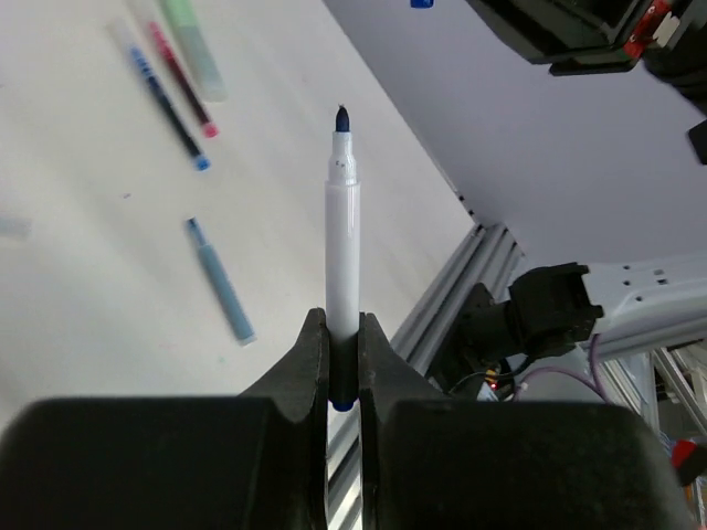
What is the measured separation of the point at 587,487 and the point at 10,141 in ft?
1.129

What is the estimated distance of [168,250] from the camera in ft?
1.020

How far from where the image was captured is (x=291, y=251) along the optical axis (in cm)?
39.5

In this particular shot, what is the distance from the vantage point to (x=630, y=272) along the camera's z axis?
0.414 metres

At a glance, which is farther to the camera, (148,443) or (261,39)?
(261,39)

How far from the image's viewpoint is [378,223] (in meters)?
0.509

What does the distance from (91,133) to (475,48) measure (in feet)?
1.895

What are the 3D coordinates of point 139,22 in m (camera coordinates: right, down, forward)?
(-0.191, -0.218, 0.377)

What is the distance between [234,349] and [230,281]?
0.180ft

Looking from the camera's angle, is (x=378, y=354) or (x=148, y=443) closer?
(x=148, y=443)

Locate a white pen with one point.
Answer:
(343, 237)

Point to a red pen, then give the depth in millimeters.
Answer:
(182,83), 376 millimeters

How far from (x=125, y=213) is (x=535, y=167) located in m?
0.626

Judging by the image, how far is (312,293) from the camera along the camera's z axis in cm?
39.2

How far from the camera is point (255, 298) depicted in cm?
34.7

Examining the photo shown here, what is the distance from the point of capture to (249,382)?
314 mm

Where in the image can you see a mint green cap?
(180, 14)

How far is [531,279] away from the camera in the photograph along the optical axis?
17.68 inches

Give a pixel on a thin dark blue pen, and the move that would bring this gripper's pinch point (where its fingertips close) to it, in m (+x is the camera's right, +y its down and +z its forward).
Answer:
(166, 105), offset (-0.154, -0.154, 0.203)

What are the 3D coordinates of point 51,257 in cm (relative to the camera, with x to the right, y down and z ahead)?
(-18.3, -0.7, 25.6)

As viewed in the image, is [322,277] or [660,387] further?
[660,387]
